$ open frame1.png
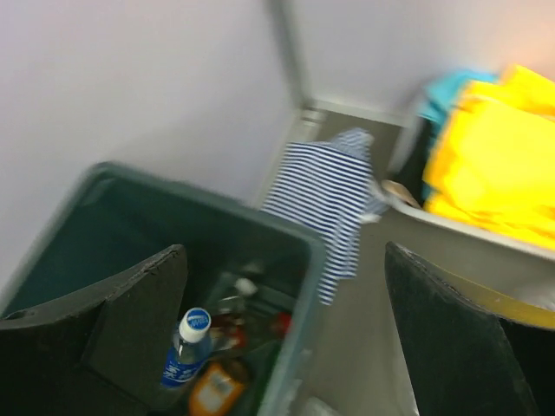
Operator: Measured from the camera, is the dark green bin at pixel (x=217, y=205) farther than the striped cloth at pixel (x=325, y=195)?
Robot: Nope.
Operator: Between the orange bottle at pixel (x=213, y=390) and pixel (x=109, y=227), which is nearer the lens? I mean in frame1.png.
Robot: Pixel (x=109, y=227).
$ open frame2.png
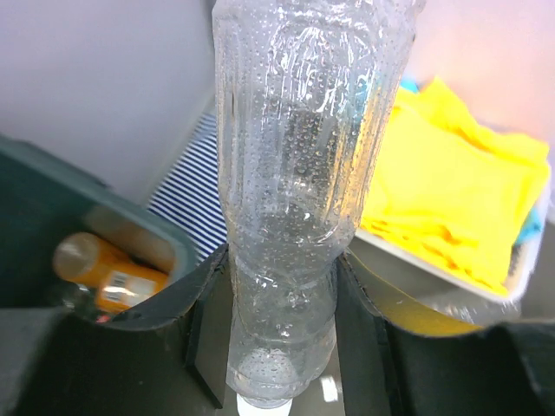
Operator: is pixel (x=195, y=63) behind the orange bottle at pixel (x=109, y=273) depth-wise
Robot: Yep.
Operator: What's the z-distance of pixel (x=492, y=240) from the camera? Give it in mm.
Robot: Roughly 459 mm.
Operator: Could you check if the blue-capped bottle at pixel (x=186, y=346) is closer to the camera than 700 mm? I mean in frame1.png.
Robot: Yep.
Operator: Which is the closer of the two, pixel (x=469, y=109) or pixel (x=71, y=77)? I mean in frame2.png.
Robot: Pixel (x=71, y=77).
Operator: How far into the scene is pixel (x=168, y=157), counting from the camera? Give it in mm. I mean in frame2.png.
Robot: Roughly 613 mm.
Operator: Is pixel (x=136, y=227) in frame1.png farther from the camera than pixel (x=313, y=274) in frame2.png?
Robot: Yep.
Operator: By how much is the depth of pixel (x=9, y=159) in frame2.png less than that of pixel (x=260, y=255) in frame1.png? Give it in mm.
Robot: 157 mm.
